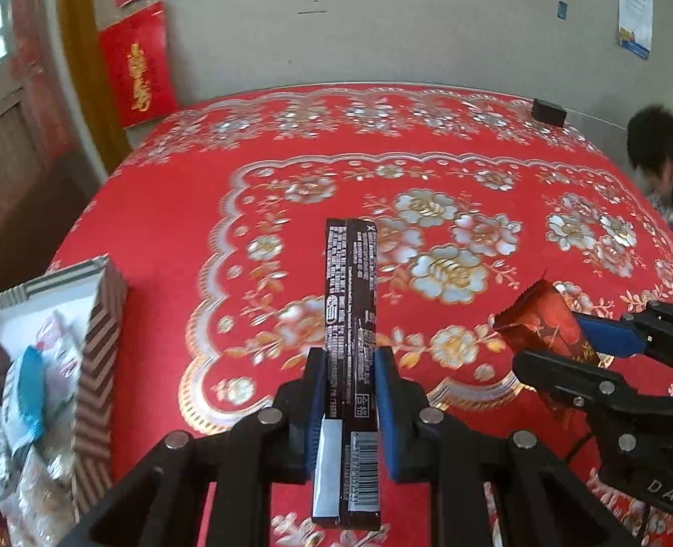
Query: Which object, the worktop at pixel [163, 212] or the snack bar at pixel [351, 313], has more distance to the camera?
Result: the worktop
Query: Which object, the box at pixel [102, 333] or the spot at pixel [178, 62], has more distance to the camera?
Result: the spot at pixel [178, 62]
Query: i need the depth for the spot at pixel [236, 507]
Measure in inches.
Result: about 1.8 inches
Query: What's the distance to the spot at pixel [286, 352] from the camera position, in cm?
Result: about 17.8 centimetres
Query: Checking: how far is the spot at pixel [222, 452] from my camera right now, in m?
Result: about 0.067 metres
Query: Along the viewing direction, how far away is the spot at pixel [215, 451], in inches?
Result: about 2.6 inches
